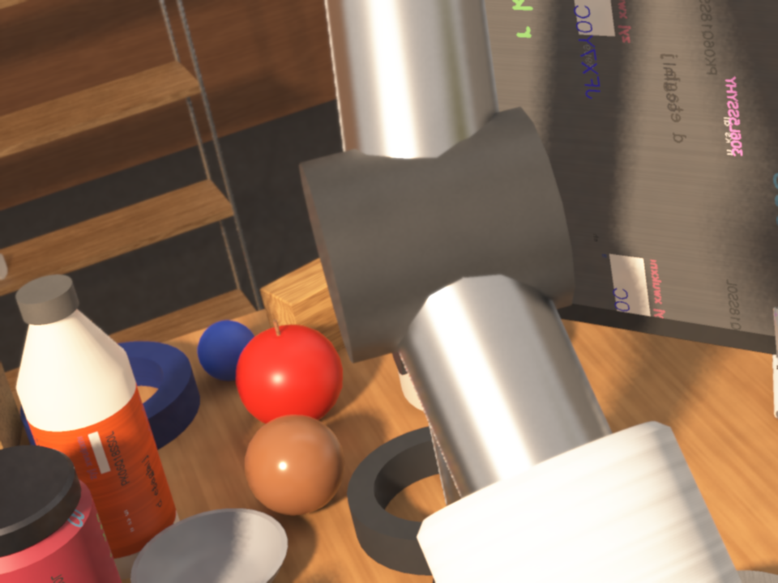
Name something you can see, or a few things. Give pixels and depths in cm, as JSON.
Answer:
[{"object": "ball", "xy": [223, 348], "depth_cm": 101.7}]

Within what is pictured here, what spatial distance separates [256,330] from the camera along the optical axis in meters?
1.09

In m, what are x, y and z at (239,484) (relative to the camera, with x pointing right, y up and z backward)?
(-0.089, -0.115, -0.936)

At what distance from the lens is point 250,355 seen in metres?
0.95

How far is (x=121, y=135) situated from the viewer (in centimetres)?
376.2

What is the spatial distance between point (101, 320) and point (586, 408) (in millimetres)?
2809

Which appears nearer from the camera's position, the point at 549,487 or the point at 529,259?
the point at 549,487

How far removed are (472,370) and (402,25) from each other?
0.302 feet

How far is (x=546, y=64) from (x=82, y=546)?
314mm

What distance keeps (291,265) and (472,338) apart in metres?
2.80

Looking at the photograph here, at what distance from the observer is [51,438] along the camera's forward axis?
83.4 cm

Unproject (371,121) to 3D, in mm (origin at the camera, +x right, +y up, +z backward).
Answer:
(-5, 45, -414)

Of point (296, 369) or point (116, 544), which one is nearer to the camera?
point (116, 544)

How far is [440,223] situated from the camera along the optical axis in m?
0.40

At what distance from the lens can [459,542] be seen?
38.8cm

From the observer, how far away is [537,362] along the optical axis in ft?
1.31

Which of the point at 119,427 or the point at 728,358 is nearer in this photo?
the point at 119,427

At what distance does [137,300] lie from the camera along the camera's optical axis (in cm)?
318.9
